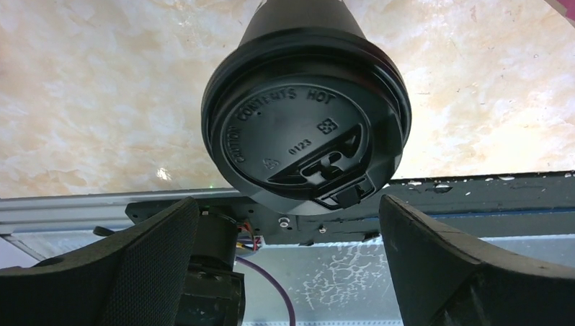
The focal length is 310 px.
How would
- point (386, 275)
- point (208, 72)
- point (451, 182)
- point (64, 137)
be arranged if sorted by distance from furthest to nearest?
point (386, 275) > point (451, 182) > point (64, 137) > point (208, 72)

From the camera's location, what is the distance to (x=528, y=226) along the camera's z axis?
0.38 meters

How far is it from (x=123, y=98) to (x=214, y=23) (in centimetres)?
10.6

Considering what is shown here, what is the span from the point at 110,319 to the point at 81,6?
0.21m

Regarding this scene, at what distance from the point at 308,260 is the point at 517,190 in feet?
0.91

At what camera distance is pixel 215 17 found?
20.5 centimetres

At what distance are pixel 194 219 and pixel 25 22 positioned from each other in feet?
0.64

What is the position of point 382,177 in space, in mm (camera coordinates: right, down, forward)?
(41, 6, 134)

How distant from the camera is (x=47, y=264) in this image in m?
0.07

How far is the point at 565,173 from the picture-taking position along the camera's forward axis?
1.032 feet

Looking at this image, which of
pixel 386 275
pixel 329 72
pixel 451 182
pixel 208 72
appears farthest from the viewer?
pixel 386 275

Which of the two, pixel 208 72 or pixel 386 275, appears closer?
pixel 208 72

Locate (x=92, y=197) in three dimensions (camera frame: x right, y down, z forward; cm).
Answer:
(-22.7, 4.0, 36.0)

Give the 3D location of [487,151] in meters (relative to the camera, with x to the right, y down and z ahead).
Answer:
(0.190, -0.011, 0.293)

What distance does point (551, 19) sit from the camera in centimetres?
20.2

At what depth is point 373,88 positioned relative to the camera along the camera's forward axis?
0.10 meters

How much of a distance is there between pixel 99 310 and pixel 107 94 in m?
0.23

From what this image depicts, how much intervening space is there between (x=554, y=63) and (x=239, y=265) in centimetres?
43.5

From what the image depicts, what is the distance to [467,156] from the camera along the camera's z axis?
0.30 m

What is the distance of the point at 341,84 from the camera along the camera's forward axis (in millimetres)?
99

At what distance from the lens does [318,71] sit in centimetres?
9.8

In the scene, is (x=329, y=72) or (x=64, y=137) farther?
(x=64, y=137)

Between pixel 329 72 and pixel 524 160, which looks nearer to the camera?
pixel 329 72
